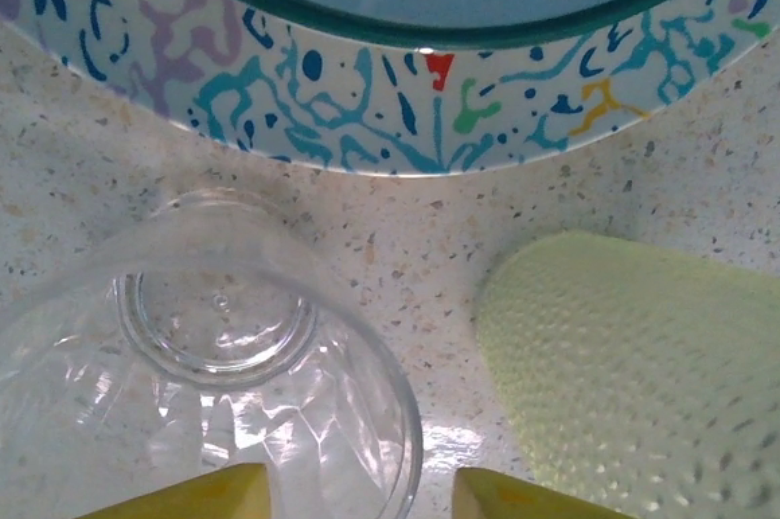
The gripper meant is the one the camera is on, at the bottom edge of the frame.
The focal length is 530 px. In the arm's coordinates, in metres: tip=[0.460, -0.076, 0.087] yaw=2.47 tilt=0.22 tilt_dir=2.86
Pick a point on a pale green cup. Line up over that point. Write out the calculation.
Pale green cup: at (635, 370)
Where the gripper would land: (312, 325)
Error right in the image ≈ 0.053 m
Error up in the image ≈ 0.019 m (measured in the arm's xy plane; from this camera angle, the point appears below the landing spot)
Image right, in the arm's axes = (cos(yaw), sin(yaw)) = (cos(2.47), sin(2.47)) = (-0.783, 0.622)
Image up, in the arm's axes = (-sin(yaw), cos(yaw)) = (-0.622, -0.783)
Move = error right * image right + error up * image up = 0.053 * (-0.783, 0.622) + 0.019 * (-0.622, -0.783) = (-0.053, 0.018) m
Goal = tip + move = (0.460, -0.076) + (-0.053, 0.018) = (0.407, -0.058) m
Distance to move = sqrt((-0.053)^2 + 0.018^2) = 0.056 m
Already lined up (within 0.02 m)? 0.056 >= 0.02, so no
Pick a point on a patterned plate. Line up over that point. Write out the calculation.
Patterned plate: at (366, 101)
Where the gripper would land: (312, 325)
Error right in the image ≈ 0.013 m
Error up in the image ≈ 0.064 m
Image right, in the arm's axes = (cos(yaw), sin(yaw)) = (cos(2.47), sin(2.47)) = (-0.783, 0.622)
Image up, in the arm's axes = (-sin(yaw), cos(yaw)) = (-0.622, -0.783)
Move = error right * image right + error up * image up = 0.013 * (-0.783, 0.622) + 0.064 * (-0.622, -0.783) = (-0.050, -0.042) m
Goal = tip + move = (0.460, -0.076) + (-0.050, -0.042) = (0.410, -0.118) m
Distance to move = sqrt((-0.050)^2 + (-0.042)^2) = 0.065 m
Already lined up (within 0.02 m)? 0.065 >= 0.02, so no
